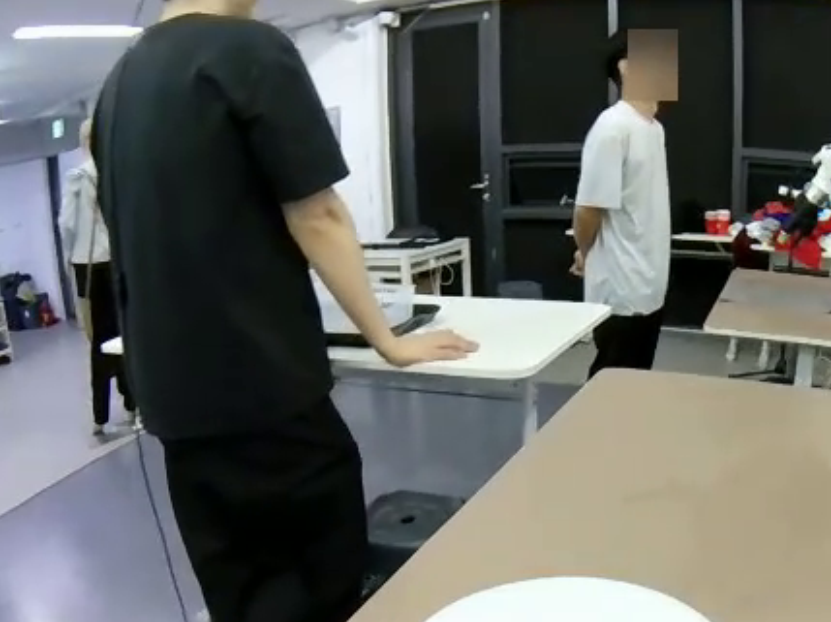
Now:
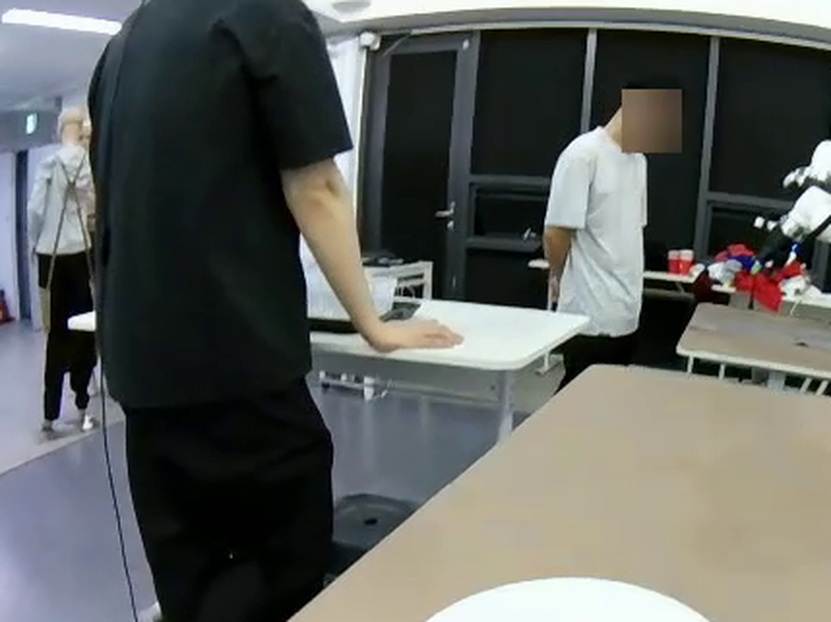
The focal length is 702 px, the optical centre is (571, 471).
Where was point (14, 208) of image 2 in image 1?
[50, 212]
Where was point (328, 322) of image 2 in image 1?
[346, 336]
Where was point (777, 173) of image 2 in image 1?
[812, 127]
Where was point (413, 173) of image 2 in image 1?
[445, 147]
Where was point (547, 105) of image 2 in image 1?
[573, 70]
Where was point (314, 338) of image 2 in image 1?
[333, 354]
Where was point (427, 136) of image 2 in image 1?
[455, 110]
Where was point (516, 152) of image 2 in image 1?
[546, 119]
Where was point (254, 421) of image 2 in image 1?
[281, 444]
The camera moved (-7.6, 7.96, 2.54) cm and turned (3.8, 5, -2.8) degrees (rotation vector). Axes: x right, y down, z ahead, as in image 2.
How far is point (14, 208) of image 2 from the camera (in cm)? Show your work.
Match in image 1: (50, 212)
Lens distortion: too large to triangulate
Depth by eye ≈ 517.7 cm
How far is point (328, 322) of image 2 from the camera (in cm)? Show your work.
Match in image 1: (346, 336)
Lens distortion: too large to triangulate
Depth by eye ≈ 125.5 cm
